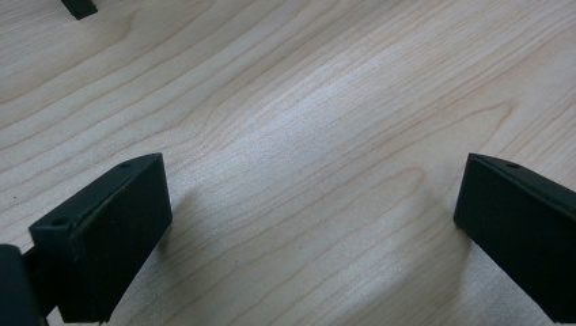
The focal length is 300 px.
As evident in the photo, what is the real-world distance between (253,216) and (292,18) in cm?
9.4

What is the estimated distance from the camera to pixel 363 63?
0.129m

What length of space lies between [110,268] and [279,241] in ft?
0.172

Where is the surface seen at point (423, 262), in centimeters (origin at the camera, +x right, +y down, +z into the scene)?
(4.7, 3.4, 10.1)

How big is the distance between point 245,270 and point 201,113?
0.203ft

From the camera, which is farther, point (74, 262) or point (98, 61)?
point (98, 61)

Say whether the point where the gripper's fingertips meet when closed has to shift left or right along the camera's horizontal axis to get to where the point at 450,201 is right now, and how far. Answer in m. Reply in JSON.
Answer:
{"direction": "right", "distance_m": 0.050}

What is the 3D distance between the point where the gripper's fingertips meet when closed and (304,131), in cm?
2.1

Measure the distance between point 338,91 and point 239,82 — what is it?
0.138ft

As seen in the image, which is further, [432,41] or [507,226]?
[432,41]

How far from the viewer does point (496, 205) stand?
74mm

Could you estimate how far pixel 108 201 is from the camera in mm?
64

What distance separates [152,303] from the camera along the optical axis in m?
0.095

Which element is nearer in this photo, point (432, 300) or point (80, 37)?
point (432, 300)

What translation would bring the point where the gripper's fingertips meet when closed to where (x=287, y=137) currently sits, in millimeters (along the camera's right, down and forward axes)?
(-10, -17, 1)

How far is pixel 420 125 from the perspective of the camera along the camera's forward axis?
118mm

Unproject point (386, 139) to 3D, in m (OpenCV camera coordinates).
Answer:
(0.039, -0.010, 0.116)

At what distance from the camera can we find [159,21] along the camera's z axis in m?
0.136

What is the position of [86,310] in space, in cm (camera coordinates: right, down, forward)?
(-4.2, 3.1, 6.1)

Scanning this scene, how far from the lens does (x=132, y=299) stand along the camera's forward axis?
0.095 metres

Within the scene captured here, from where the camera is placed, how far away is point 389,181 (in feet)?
0.361

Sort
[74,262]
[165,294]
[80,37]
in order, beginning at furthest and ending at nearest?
[80,37] → [165,294] → [74,262]

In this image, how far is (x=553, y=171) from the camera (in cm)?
11.3

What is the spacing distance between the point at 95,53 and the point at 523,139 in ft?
0.599

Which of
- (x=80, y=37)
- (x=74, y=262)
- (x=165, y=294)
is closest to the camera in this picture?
(x=74, y=262)

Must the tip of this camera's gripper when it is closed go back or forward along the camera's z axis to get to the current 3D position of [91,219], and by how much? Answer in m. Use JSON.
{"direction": "back", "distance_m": 0.054}

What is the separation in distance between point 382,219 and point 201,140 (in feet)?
0.240
